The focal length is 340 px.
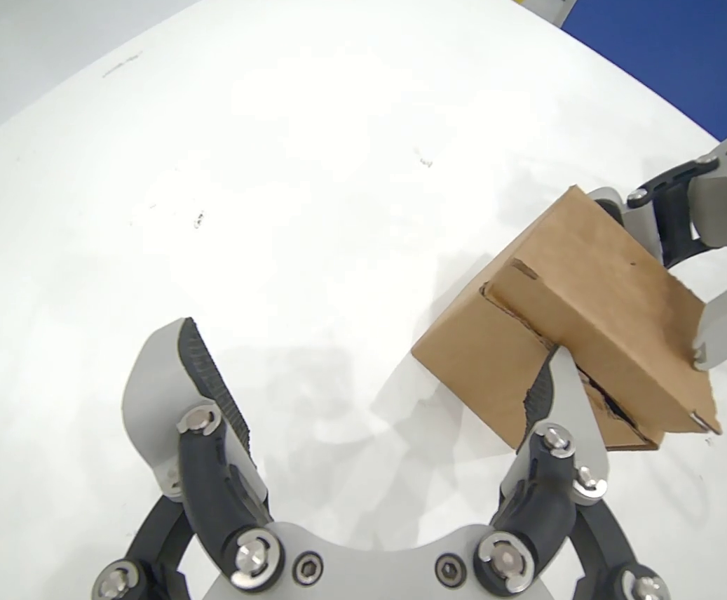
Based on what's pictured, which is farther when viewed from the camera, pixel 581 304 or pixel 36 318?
pixel 36 318

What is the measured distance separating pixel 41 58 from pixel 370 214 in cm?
158.8

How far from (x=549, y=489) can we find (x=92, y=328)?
0.658 feet

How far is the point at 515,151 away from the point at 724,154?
15.2 centimetres

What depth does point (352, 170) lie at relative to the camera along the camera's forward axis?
0.24 m

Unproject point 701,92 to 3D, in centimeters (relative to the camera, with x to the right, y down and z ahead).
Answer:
(76.9, -48.0, 71.2)

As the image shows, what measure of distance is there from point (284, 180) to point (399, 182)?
7.7 cm

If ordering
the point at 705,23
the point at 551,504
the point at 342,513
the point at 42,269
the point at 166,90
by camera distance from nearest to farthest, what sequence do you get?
1. the point at 551,504
2. the point at 342,513
3. the point at 42,269
4. the point at 166,90
5. the point at 705,23

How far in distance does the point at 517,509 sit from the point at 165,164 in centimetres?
24.8

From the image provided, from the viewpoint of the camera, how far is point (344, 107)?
0.26 m

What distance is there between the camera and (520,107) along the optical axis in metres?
0.30

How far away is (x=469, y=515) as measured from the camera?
0.15m

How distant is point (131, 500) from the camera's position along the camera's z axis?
0.444ft

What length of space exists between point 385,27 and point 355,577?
39.7cm

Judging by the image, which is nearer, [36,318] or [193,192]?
[36,318]

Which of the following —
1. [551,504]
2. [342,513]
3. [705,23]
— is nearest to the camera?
[551,504]

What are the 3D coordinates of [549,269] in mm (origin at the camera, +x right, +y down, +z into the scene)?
(63, -11, 113)

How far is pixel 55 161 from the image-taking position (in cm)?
20.1

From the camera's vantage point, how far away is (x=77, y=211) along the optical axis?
7.46 inches

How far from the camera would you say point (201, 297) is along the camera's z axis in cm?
18.0

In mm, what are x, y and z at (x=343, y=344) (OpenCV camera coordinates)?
(-11, 24, 183)

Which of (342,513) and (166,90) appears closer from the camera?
(342,513)

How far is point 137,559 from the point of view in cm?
6.6
